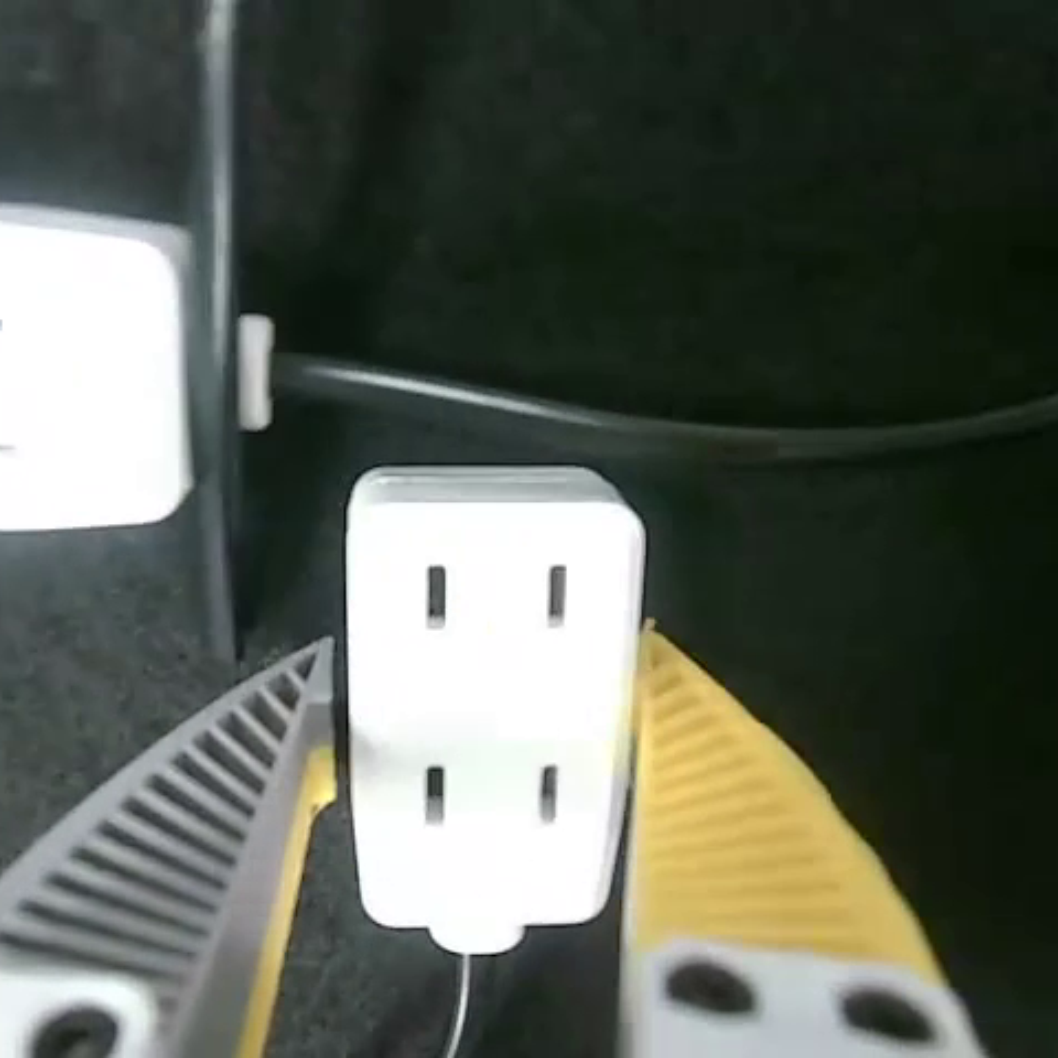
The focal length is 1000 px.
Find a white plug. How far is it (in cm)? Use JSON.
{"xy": [492, 574], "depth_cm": 10.2}
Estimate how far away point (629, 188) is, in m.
0.107
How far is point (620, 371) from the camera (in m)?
0.113
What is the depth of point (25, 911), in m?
0.082
